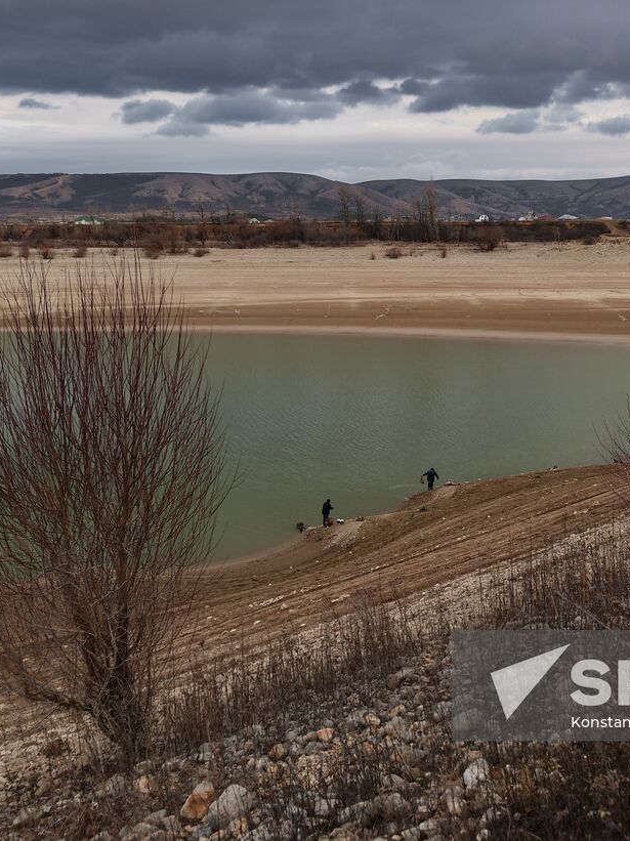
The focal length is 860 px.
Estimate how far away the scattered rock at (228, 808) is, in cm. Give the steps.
Edge pixels: (247, 789), (210, 826)
Real size ≈ 33.9 cm
Size in the image = √((247 - 210)² + (826 - 789)²) = 52 px
Depth = focal length · real size / size in the image = 860 · 33.9 / 52 = 560.7 cm
